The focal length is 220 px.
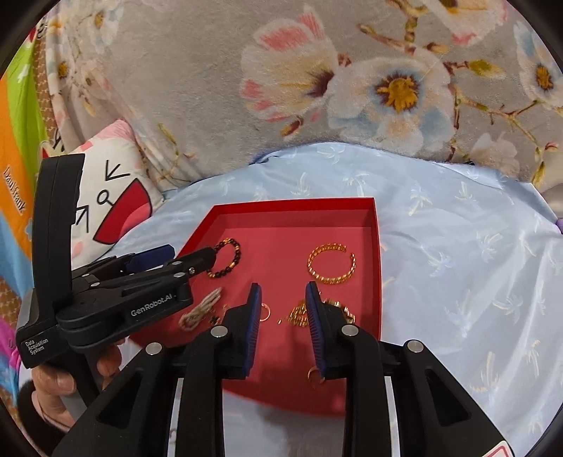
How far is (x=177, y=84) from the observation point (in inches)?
12.21

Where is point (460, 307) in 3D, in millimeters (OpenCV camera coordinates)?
(189, 75, 166)

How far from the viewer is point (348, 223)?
290 millimetres

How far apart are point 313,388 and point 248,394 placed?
0.202 feet

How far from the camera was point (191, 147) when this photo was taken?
0.437m

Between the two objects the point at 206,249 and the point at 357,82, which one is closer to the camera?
the point at 206,249

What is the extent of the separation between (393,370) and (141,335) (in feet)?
0.827

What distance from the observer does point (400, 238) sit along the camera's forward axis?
25.1cm

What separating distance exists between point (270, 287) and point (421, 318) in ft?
0.576

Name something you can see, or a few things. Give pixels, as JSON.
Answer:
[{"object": "gold chain", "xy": [299, 313]}]

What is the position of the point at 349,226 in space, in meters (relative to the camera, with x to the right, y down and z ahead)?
(0.093, -0.013, 0.293)

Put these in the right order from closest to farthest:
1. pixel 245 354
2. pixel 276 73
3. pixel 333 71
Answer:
pixel 245 354 < pixel 333 71 < pixel 276 73

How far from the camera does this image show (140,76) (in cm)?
29.5

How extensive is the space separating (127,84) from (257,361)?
601 mm

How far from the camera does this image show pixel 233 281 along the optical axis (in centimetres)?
27.4

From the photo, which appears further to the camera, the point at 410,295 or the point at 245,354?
the point at 410,295

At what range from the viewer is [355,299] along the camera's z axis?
0.706ft

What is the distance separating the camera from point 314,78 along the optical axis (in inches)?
10.43
